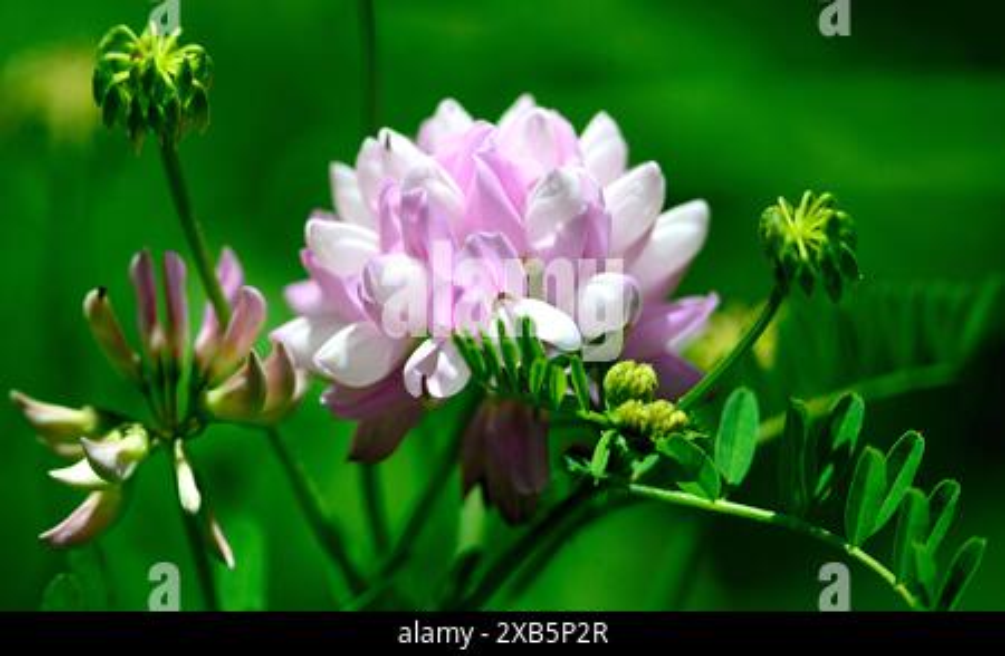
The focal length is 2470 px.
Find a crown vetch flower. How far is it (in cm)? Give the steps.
Location: (490, 266)
Endpoints: (275, 333), (704, 208)
Apparent size = sqrt((704 - 275)^2 + (333 - 208)^2) = 447 px
Physical size ≈ 3.7 cm
Depth = focal length * physical size / apparent size = 2470 * 3.7 / 447 = 20.4 cm
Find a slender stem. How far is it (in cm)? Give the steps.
Location: (778, 523)
Endpoints: (628, 485), (923, 605)
Apparent size = sqrt((923 - 628)^2 + (605 - 485)^2) = 318 px
Physical size ≈ 2.5 cm
Depth = focal length * physical size / apparent size = 2470 * 2.5 / 318 = 19.4 cm
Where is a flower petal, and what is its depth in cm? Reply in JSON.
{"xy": [671, 248], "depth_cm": 20.9}
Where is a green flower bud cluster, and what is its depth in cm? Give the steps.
Location: (152, 83)
Endpoints: (99, 54), (208, 117)
Apparent size = sqrt((208 - 99)^2 + (117 - 54)^2) = 126 px
Physical size ≈ 1.0 cm
Depth = focal length * physical size / apparent size = 2470 * 1.0 / 126 = 19.6 cm
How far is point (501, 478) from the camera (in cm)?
20.8
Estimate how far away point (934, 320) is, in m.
0.249
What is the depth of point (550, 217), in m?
0.197
